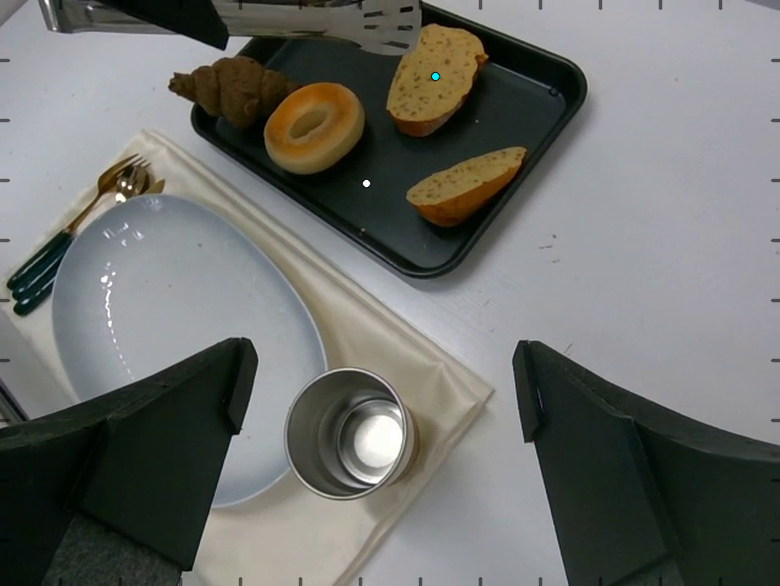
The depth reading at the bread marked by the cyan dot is 43.5 cm.
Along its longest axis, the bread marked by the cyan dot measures 11.3 cm.
